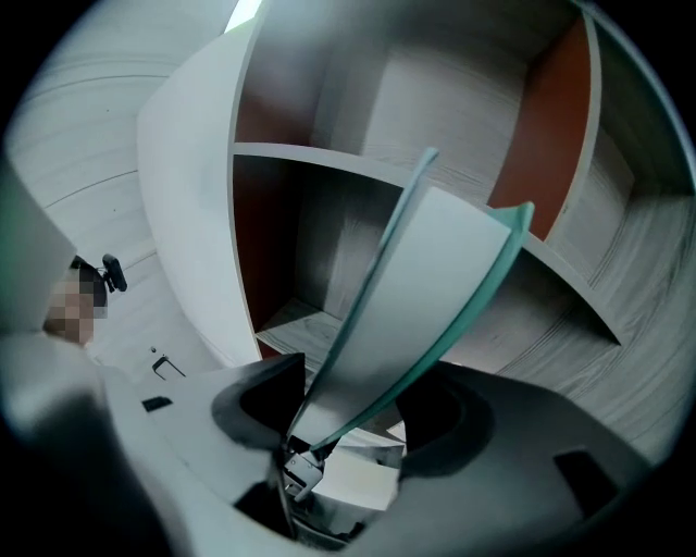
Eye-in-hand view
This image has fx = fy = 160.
### How much more remote from the camera is the point at (312, 261) than the point at (482, 162)? No need to be exact.
17 cm

### How much more remote from the camera is the point at (324, 307) than the point at (349, 175)? No need to be exact.
16 cm

### How much distance separates the camera from the point at (422, 132)? No need to be exact.
16 cm

### Compute the depth of the point at (262, 259) in camera coordinates. No need to be exact.
24 cm

